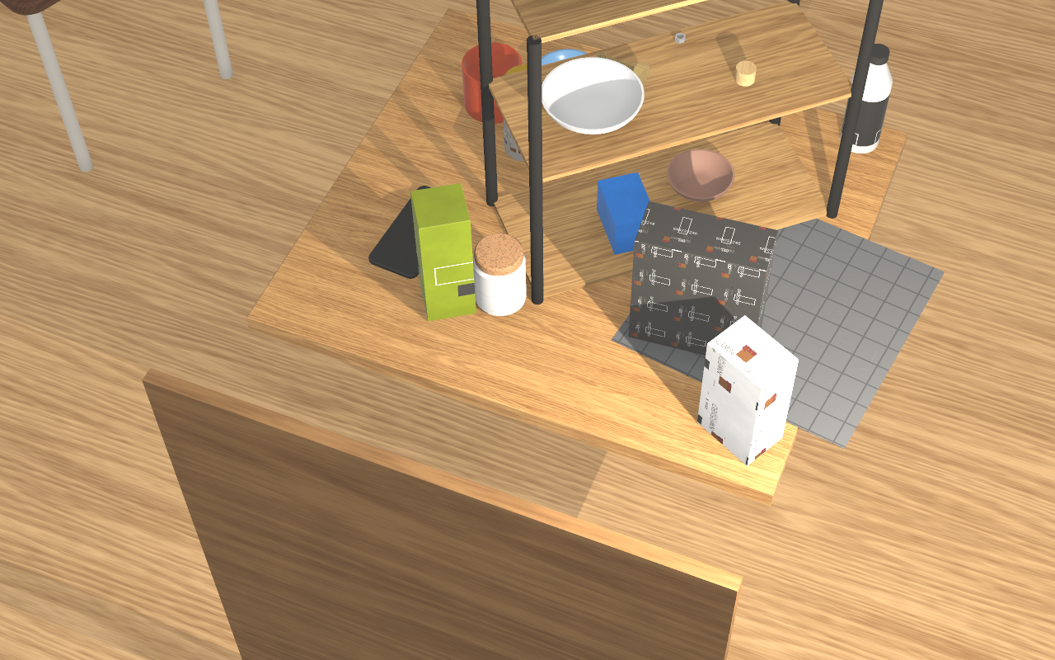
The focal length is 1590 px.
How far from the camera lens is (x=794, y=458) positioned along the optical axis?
2875 mm

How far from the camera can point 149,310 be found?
3.099 metres

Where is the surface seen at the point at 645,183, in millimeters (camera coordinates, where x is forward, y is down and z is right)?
(2282, -210, 170)

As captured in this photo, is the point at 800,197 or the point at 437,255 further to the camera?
the point at 800,197

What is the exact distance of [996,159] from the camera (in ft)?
10.860

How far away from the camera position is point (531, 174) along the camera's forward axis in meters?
1.957

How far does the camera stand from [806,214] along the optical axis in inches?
88.29

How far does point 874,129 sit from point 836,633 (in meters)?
0.884

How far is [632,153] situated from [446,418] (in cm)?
105.3

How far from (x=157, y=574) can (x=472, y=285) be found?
0.987 metres

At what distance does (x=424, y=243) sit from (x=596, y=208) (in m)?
0.335

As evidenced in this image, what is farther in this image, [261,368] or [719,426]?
[261,368]

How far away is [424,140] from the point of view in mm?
2350

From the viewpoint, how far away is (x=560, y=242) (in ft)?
7.278

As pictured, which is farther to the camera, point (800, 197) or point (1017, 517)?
point (1017, 517)

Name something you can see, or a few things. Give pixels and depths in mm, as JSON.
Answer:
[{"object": "bowl", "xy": [700, 175], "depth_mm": 2285}]

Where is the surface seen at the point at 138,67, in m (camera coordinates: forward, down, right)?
(3.511, -0.581, -0.862)

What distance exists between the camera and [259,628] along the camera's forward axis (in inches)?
95.89
